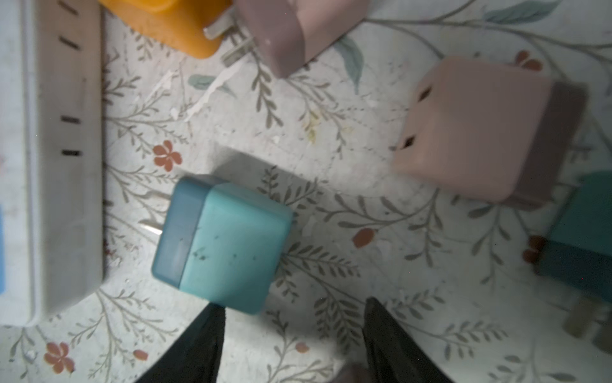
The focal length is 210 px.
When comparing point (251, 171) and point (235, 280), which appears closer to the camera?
point (235, 280)

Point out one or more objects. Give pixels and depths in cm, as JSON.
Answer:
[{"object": "teal cube-shaped plastic plug", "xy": [225, 245], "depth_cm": 8.2}, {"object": "floral tabletop", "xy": [364, 172], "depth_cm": 10.0}, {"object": "long white plastic power strip", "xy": [59, 165], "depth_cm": 8.8}]

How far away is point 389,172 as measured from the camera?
0.099m

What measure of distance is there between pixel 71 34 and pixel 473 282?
20.4 centimetres

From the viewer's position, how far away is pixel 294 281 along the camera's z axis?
0.349 ft

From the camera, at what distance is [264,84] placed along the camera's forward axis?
0.101 m

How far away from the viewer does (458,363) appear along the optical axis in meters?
0.103

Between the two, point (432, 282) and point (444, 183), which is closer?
point (444, 183)

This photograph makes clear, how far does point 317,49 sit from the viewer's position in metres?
0.089

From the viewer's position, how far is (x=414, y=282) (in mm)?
102

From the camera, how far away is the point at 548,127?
68mm

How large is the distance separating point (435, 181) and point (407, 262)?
43 mm

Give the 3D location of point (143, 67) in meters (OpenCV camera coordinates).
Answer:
(-0.074, -0.055, 0.104)

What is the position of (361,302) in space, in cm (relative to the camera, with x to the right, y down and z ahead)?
(3.2, 5.2, 10.5)

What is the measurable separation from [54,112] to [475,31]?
0.178 metres

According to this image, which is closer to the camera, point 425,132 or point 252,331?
point 425,132

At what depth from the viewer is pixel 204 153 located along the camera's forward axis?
0.105 metres

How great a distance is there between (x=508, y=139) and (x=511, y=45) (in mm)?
53
